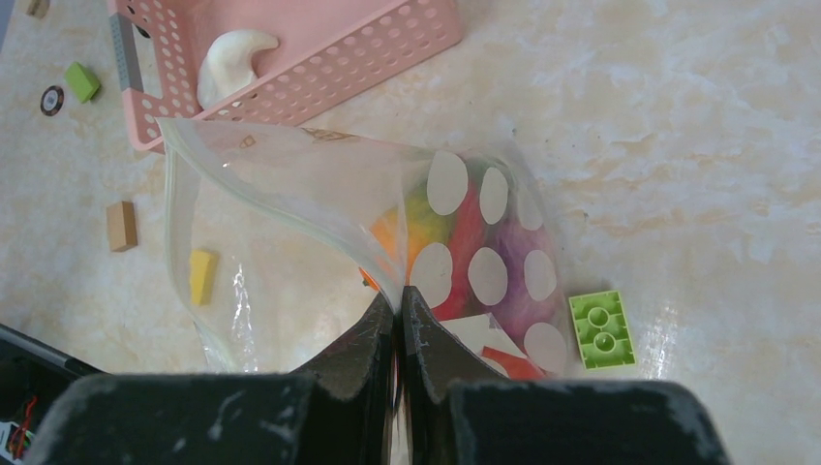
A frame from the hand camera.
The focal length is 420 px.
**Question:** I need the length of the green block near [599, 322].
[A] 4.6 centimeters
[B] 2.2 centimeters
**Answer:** A

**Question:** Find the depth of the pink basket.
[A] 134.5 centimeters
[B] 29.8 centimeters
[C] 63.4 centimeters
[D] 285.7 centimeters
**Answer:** B

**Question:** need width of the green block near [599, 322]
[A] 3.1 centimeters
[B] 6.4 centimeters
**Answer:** A

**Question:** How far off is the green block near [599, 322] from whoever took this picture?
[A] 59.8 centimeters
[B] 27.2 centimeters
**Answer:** B

